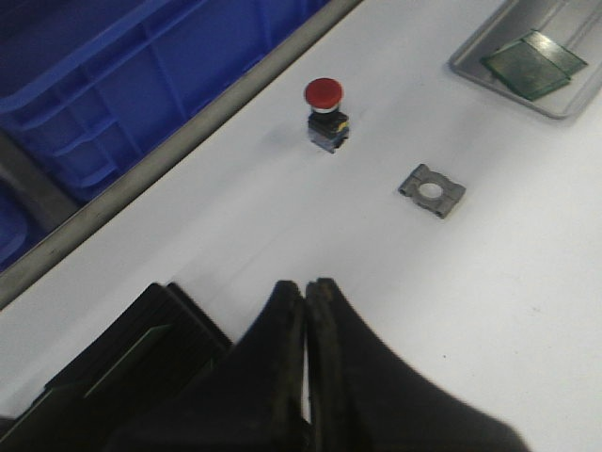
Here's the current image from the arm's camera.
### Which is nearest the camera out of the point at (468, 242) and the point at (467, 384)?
the point at (467, 384)

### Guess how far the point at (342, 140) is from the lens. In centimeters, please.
50.0 cm

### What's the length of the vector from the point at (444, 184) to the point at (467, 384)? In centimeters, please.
18.5 cm

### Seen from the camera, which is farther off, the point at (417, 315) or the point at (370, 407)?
the point at (417, 315)

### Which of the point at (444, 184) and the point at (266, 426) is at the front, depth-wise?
the point at (266, 426)

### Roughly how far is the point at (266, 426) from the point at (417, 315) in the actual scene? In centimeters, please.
37.0 cm

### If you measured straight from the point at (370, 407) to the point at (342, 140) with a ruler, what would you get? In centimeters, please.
45.1 cm

